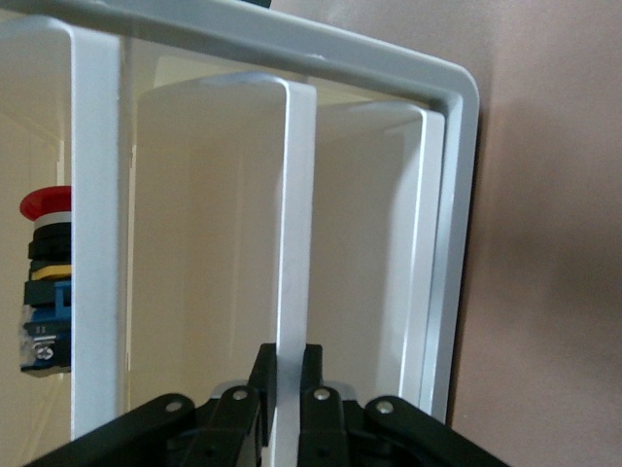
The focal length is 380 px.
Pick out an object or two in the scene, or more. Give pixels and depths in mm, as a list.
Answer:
- red-capped button [43, 282]: 150 mm

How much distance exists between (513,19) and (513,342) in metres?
0.139

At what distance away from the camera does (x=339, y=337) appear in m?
0.226

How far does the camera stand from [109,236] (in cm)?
11.4

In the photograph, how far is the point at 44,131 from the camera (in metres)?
0.306

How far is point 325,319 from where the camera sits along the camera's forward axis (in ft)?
0.793

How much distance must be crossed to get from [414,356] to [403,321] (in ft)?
0.058

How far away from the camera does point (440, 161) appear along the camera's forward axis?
172mm

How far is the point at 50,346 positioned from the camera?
147 mm

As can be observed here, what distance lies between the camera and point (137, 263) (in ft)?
0.933

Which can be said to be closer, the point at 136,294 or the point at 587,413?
the point at 587,413

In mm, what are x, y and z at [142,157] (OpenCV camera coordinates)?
(-124, -58, 270)

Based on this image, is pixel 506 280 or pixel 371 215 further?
pixel 371 215

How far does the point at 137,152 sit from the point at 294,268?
0.189 meters

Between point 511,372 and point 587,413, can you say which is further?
point 511,372

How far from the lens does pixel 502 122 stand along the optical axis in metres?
0.166

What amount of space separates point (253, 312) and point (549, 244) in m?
0.145

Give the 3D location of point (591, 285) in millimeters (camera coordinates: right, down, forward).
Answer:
(97, 17, 130)
